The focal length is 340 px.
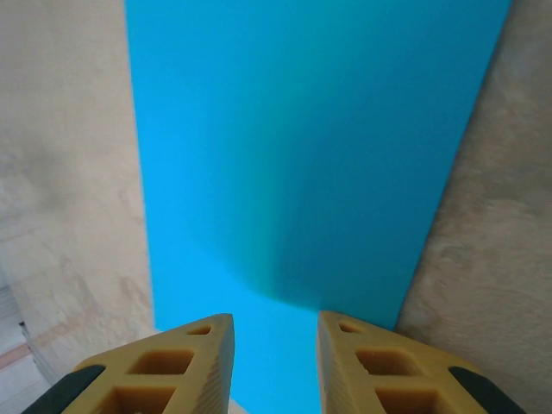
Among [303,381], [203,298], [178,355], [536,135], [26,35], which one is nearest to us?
[536,135]

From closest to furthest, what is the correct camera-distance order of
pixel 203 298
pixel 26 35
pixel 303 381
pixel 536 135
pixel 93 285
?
1. pixel 536 135
2. pixel 303 381
3. pixel 203 298
4. pixel 26 35
5. pixel 93 285

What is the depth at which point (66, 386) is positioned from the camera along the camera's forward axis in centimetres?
5.8

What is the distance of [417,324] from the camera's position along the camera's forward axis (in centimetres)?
7.6

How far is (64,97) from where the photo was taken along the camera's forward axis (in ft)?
0.519

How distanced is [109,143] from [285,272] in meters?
0.099

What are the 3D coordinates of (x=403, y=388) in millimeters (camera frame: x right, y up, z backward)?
(23, -32, -59)

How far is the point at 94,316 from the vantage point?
9.63 inches

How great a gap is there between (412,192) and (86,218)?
0.182 meters

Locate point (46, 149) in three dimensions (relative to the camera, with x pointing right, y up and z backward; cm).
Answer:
(-13.4, 3.2, -19.7)

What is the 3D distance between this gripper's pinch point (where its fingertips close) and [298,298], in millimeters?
10

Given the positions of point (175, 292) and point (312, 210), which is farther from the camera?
point (175, 292)

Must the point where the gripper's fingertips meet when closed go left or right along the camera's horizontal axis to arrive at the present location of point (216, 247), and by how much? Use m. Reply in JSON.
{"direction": "left", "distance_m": 0.019}

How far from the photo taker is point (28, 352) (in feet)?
1.867

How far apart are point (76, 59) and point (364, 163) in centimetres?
13.2

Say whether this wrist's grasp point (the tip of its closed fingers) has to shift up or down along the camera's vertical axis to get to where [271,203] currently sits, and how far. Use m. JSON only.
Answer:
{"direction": "up", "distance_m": 0.034}

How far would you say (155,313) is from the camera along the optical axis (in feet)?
0.528

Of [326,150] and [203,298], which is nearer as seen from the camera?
[326,150]

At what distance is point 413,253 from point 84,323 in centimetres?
28.7

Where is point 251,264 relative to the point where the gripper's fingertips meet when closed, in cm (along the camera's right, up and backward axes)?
(-0.8, 1.6, -0.9)

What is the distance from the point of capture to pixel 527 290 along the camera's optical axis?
0.060 m

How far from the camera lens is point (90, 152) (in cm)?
15.8

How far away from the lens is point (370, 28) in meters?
0.061

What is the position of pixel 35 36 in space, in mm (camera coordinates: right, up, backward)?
(-111, 78, -157)

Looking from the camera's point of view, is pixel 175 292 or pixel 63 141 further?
pixel 63 141

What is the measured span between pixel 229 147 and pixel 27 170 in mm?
218

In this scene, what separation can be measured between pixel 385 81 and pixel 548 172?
0.030 metres
